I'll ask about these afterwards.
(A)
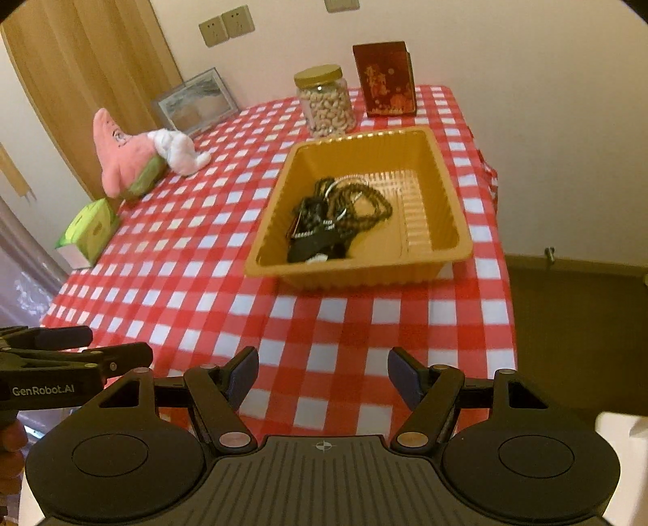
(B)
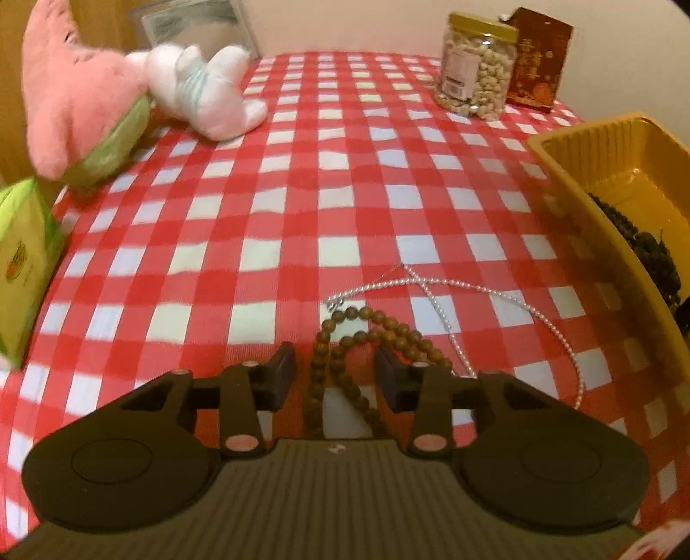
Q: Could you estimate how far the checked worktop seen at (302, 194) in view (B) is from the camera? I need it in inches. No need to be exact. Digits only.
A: 10
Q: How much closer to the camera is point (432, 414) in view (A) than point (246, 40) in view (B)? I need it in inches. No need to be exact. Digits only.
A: 16
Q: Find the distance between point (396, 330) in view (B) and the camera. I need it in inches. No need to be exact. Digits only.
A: 7
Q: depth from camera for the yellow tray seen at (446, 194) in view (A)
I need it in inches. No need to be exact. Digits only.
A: 11
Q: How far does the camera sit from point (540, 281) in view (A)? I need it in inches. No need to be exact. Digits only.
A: 41
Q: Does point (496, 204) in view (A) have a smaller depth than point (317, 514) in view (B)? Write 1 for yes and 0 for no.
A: 0
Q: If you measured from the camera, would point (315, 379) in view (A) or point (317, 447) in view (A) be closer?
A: point (317, 447) in view (A)
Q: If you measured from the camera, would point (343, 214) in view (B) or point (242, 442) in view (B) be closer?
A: point (242, 442) in view (B)
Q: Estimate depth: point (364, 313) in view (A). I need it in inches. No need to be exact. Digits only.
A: 12
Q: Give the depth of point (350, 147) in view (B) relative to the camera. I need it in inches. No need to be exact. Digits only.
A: 12
